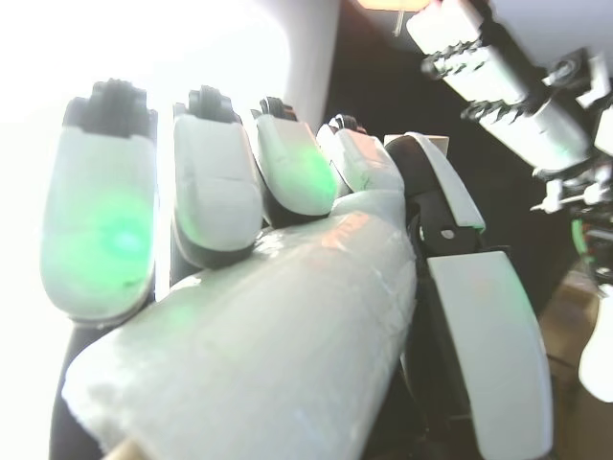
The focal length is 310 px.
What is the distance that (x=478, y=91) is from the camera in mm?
253

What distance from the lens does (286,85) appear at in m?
0.47

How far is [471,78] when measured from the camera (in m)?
0.24

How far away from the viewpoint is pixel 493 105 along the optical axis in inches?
10.07

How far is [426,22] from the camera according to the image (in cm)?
22.6

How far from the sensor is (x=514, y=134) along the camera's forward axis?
0.26m

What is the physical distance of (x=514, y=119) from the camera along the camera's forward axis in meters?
0.25

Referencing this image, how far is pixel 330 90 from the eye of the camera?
20.96 inches
